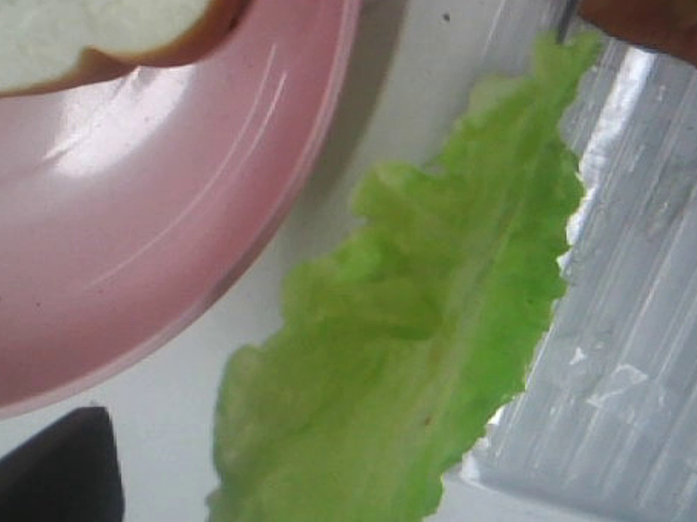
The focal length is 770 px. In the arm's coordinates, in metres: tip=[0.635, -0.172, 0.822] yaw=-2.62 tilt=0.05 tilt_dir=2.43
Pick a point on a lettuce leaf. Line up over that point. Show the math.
Lettuce leaf: at (401, 370)
Going straight down, the gripper lands at: (400, 419)
Gap right in the image ≈ 0.000 m
Gap up in the image ≈ 0.008 m
Image right, in the arm's axes = (cos(yaw), sin(yaw)) = (cos(-2.62), sin(-2.62)) = (-0.867, -0.498)
Image up, in the arm's axes = (-sin(yaw), cos(yaw)) = (0.498, -0.867)
Move = gap right × image right + gap up × image up = 0.000 × (-0.867, -0.498) + 0.008 × (0.498, -0.867) = (0.004, -0.007) m
New position = tip + move = (0.635, -0.172) + (0.004, -0.007) = (0.639, -0.179) m
Length of the move = √(0.004² + (-0.007)²) = 0.008 m
Lined up already (within 0.02 m)? 0.008 < 0.02, so yes
